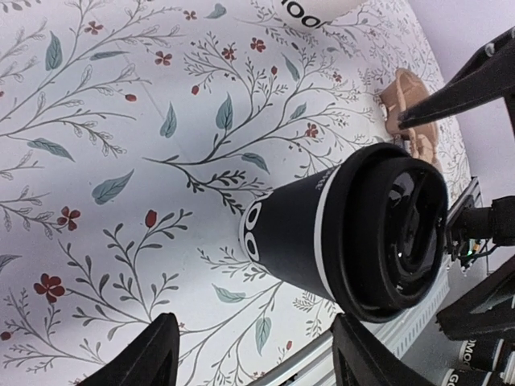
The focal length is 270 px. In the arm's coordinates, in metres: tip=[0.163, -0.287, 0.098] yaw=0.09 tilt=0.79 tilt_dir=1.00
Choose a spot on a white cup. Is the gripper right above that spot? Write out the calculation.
White cup: at (304, 15)
Going straight down, the gripper lands at: (183, 284)
Offset right in the image ≈ 0.097 m
Offset up in the image ≈ 0.243 m
Image right, in the arm's axes = (cos(yaw), sin(yaw)) = (cos(0.09), sin(0.09)) = (0.996, 0.090)
Image up, in the arm's axes = (-sin(yaw), cos(yaw)) = (-0.090, 0.996)
Move = offset right · image right + offset up · image up = 0.097 · (0.996, 0.090) + 0.243 · (-0.090, 0.996) = (0.075, 0.251) m
New position = tip + move = (0.163, -0.287) + (0.075, 0.251) = (0.238, -0.036) m
Distance to move = √(0.075² + 0.251²) = 0.262 m
Lined up (within 0.02 m)? 0.262 ≥ 0.02, so no
